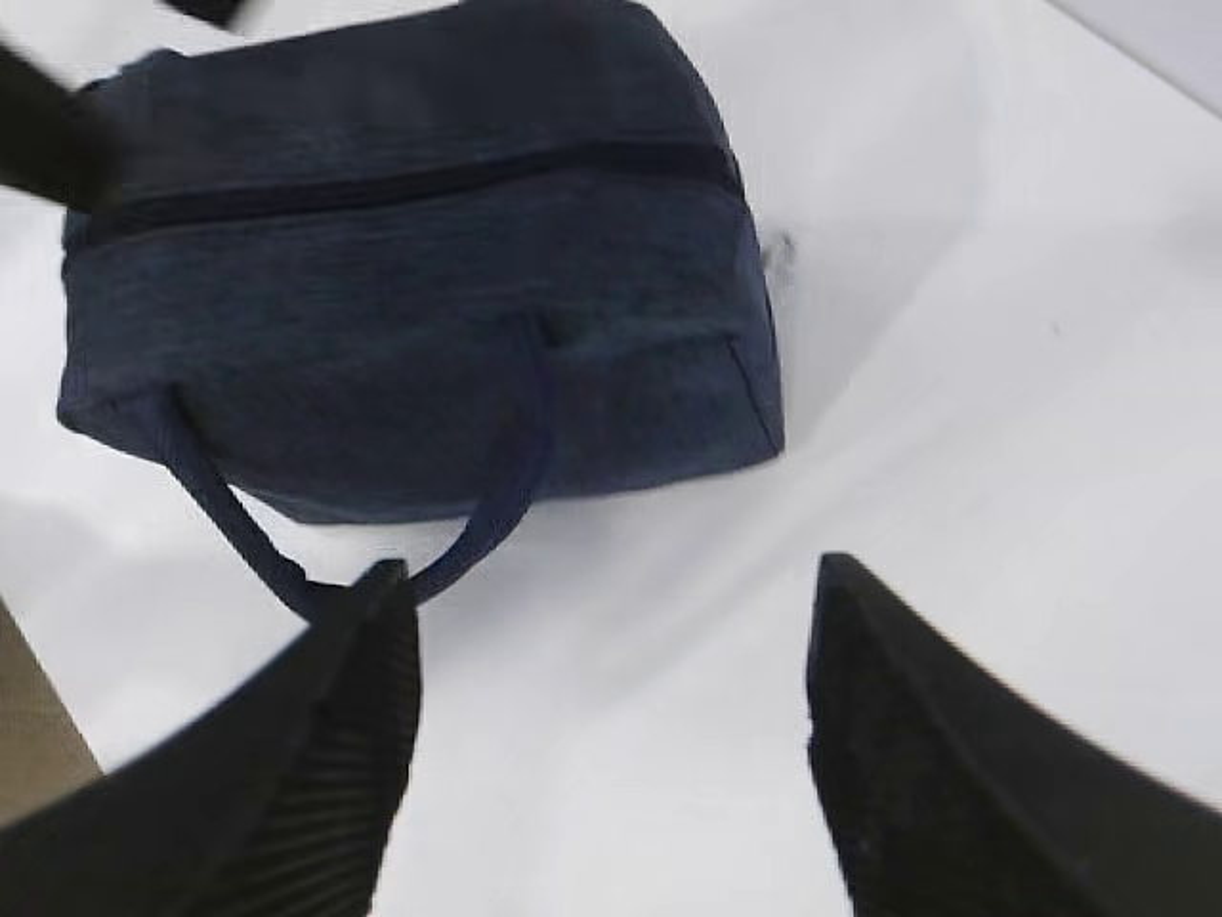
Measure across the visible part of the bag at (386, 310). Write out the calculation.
True span ≈ 19.6 cm
Endpoints: (68, 362), (758, 251)
Apparent span = √((758 − 68)² + (362 − 251)²) = 699 px
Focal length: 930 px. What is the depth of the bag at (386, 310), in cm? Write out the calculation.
Distance = focal length × true span ÷ apparent span = 930 × 19.6 ÷ 699 = 26.1 cm
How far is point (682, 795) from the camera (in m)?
0.389
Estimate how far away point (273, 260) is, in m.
0.254
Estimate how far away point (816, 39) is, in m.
0.469
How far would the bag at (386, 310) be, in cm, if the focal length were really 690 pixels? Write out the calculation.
Distance = focal length × true span ÷ apparent span = 690 × 19.6 ÷ 699 = 19.3 cm
